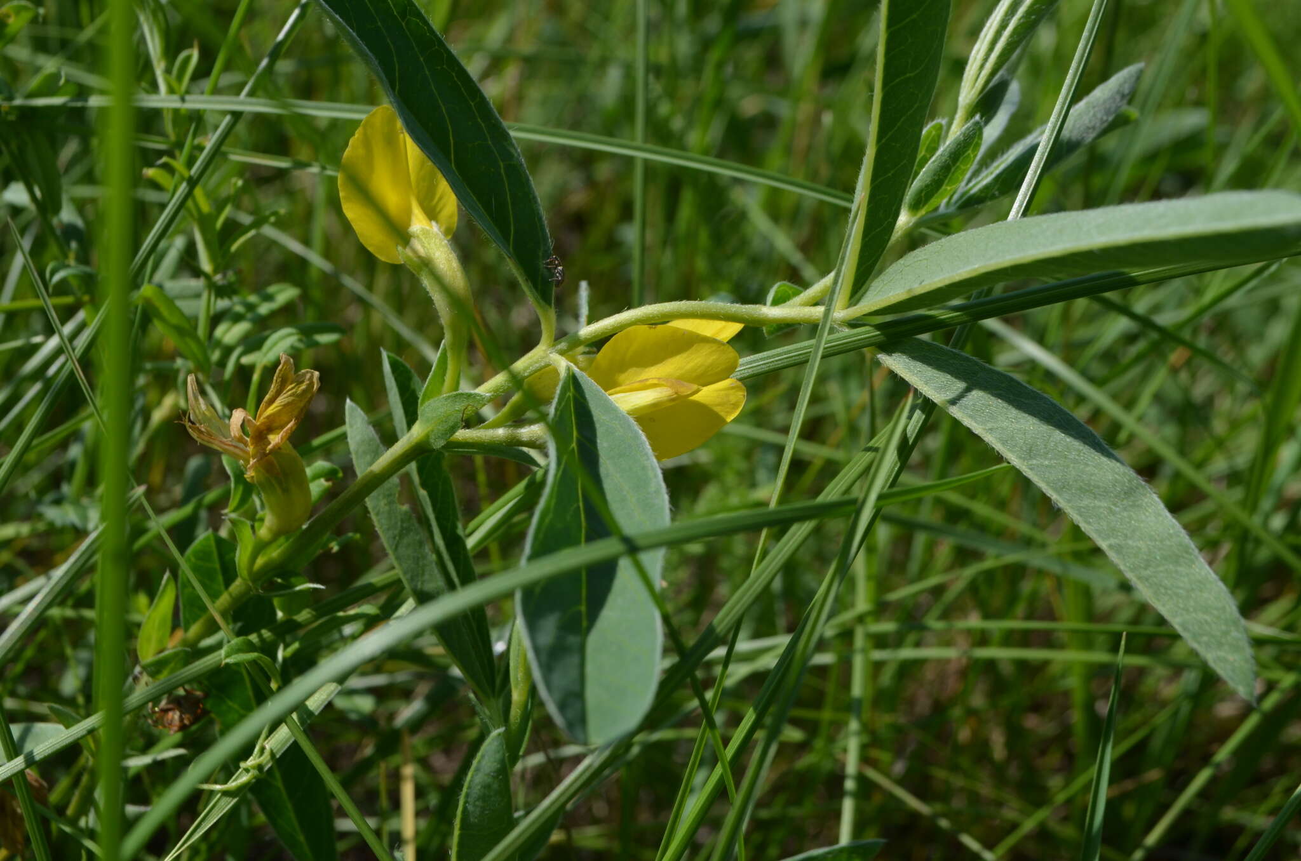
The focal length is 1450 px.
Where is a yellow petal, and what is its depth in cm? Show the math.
Position in the image: (390, 186)
Endpoints: (368, 115), (399, 261)
Span in pixels = sqrt((399 - 368)^2 + (261 - 115)^2) = 149 px
True span: about 2.0 cm
Depth = focal length * true span / span in pixels = 1450 * 2.0 / 149 = 19.5 cm
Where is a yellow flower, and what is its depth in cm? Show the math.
Position in the image: (264, 442)
Endpoints: (192, 373), (293, 529)
Span in pixels = sqrt((293 - 192)^2 + (529 - 373)^2) = 186 px
True span: about 2.5 cm
Depth = focal length * true span / span in pixels = 1450 * 2.5 / 186 = 19.5 cm
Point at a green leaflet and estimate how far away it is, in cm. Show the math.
Position in the image: (600, 597)
Endpoints: (594, 384), (594, 743)
Span in pixels = 743 - 384 = 359 px
True span: about 4.0 cm
Depth = focal length * true span / span in pixels = 1450 * 4.0 / 359 = 16.2 cm
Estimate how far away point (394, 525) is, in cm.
19.6
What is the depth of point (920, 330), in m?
0.19
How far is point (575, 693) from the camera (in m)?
0.15
